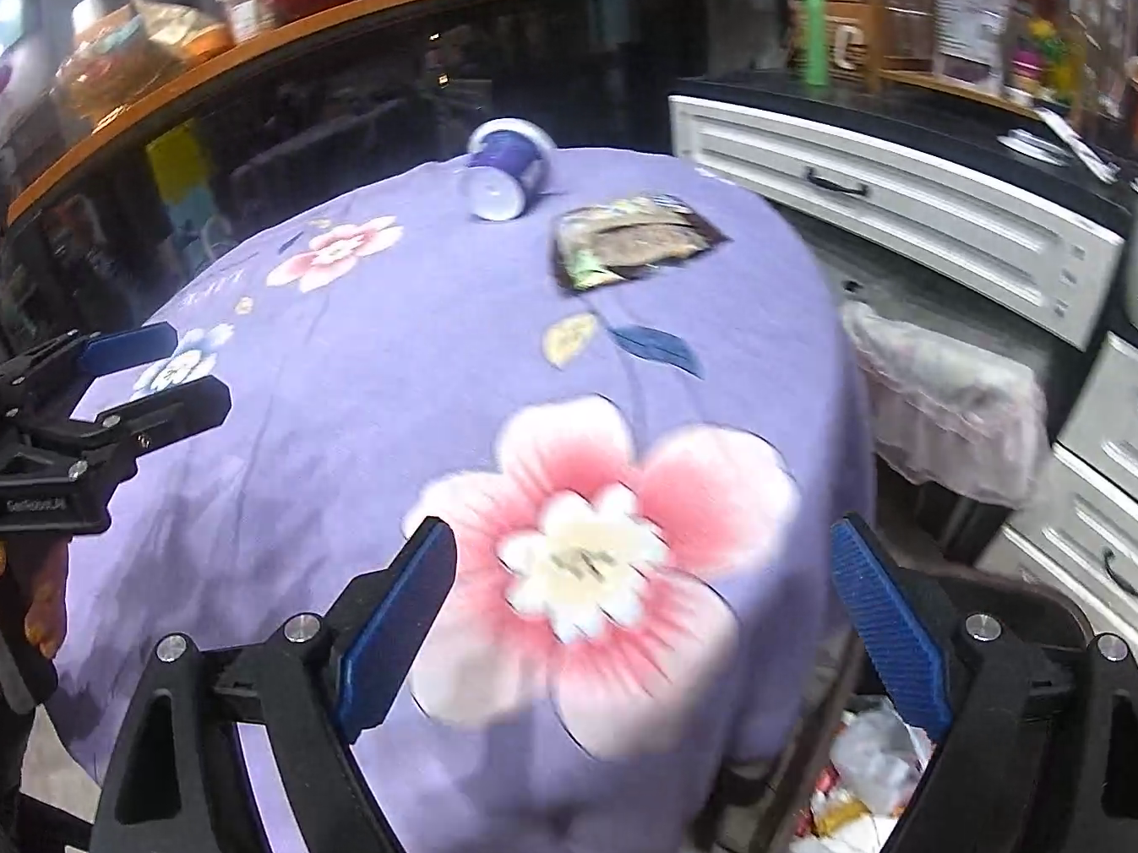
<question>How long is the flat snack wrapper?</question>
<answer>12.0 centimetres</answer>
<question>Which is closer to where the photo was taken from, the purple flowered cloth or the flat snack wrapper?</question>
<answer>The purple flowered cloth</answer>
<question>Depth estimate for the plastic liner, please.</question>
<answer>60.6 centimetres</answer>
